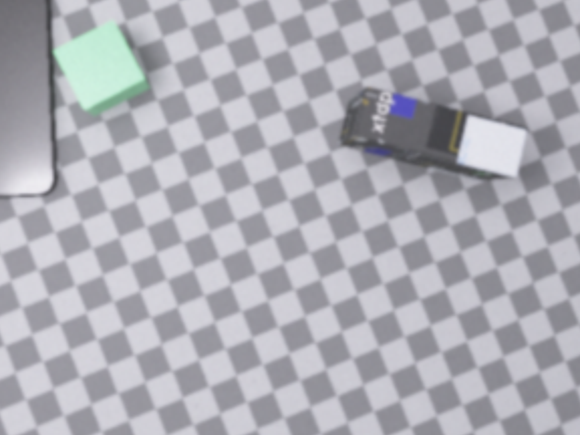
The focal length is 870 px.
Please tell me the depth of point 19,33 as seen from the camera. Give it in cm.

approx. 48.5 cm

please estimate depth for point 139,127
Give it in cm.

approx. 49.9 cm

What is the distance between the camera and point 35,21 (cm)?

approx. 48.6 cm

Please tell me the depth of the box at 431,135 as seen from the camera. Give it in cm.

approx. 44.3 cm

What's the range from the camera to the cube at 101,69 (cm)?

approx. 46.1 cm

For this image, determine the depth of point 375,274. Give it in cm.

approx. 51.1 cm

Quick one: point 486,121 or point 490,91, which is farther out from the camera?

point 490,91

